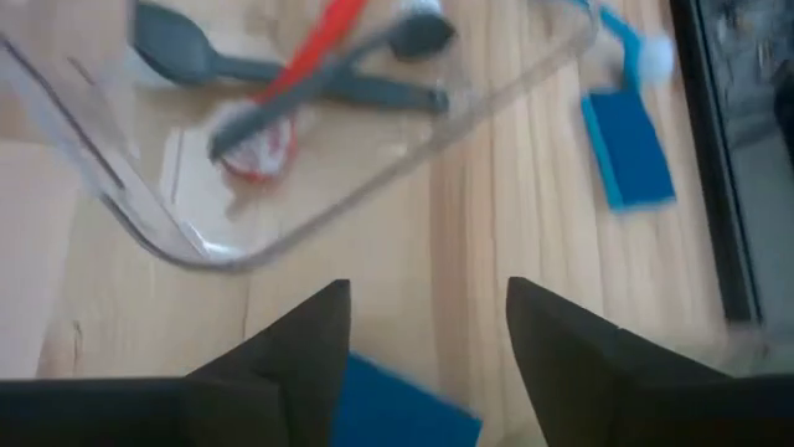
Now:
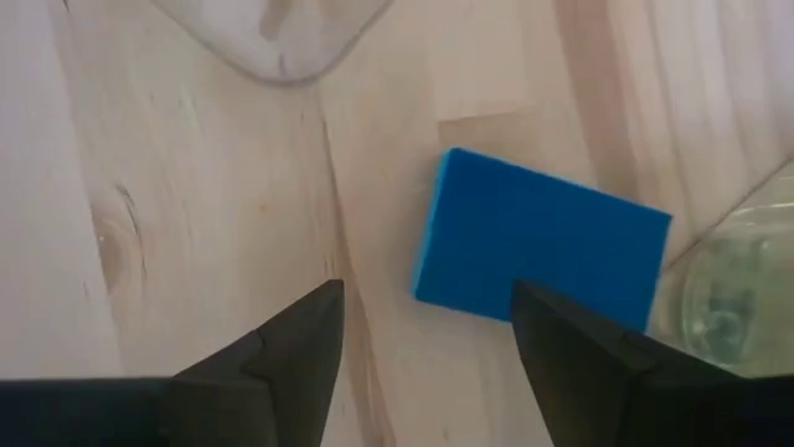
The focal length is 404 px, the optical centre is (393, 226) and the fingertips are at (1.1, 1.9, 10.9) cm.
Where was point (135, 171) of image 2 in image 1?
[93, 310]
